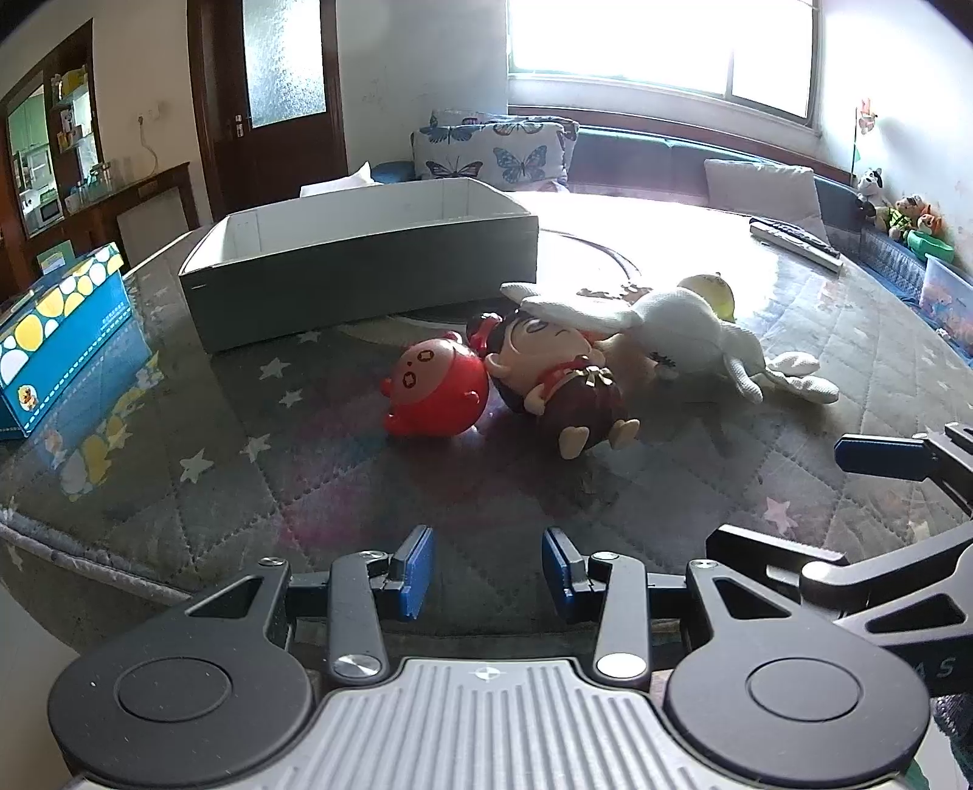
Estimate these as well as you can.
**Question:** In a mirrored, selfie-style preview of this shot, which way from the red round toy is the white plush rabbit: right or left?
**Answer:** left

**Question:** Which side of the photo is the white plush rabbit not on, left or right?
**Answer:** left

